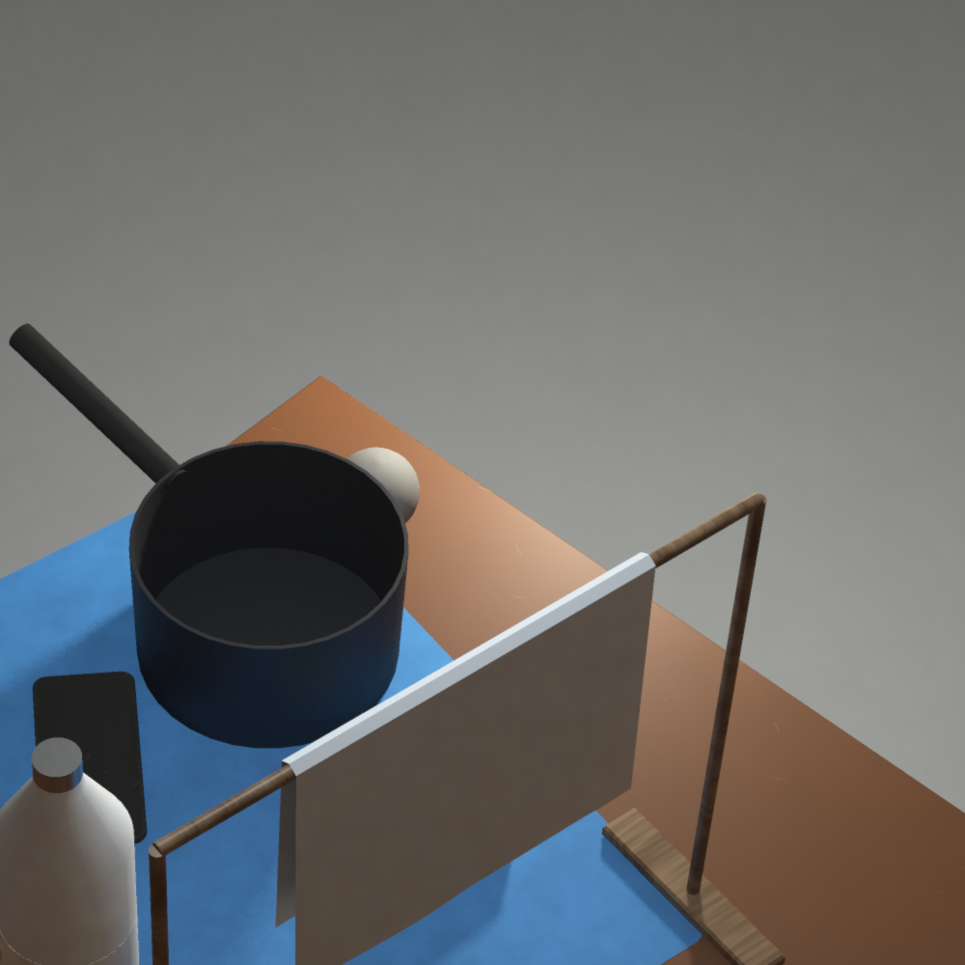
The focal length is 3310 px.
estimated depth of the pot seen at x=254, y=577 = 249 cm
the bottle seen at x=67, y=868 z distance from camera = 200 cm
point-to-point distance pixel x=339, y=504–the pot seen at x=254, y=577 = 9 cm
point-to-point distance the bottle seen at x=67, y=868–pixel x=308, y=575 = 53 cm
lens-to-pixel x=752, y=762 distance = 240 cm
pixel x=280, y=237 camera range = 367 cm
